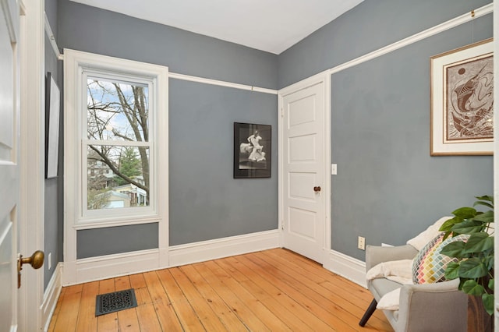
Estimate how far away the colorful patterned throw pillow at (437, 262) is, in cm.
147.4
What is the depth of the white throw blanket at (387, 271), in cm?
175.0
